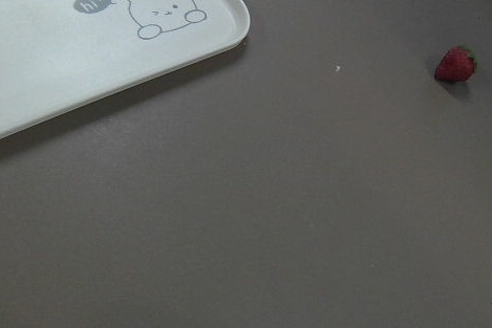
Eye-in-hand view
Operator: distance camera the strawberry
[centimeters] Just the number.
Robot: 44.2
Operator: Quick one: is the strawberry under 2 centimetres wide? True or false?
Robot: False
